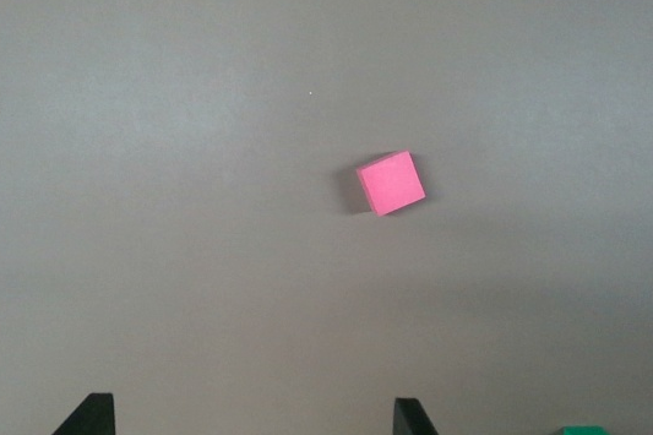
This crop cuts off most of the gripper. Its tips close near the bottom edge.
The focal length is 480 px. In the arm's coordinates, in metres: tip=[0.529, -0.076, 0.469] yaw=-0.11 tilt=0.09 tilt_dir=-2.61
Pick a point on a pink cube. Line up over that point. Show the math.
Pink cube: pixel (391, 180)
Going straight down, the gripper lands at: (301, 241)
Gap right in the picture ≈ 0.107 m
Gap up in the picture ≈ 0.077 m
Picture right, in the arm's axes = (cos(yaw), sin(yaw)) = (cos(-0.11), sin(-0.11)) = (0.994, -0.110)
Picture up, in the arm's axes = (-sin(yaw), cos(yaw)) = (0.110, 0.994)
Move = gap right × picture right + gap up × picture up = 0.107 × (0.994, -0.110) + 0.077 × (0.110, 0.994) = (0.115, 0.065) m
New position = tip + move = (0.529, -0.076) + (0.115, 0.065) = (0.644, -0.011) m
Length of the move = √(0.115² + 0.065²) = 0.132 m
Lined up before moving (within 0.02 m)? 0.132 ≥ 0.02, so no
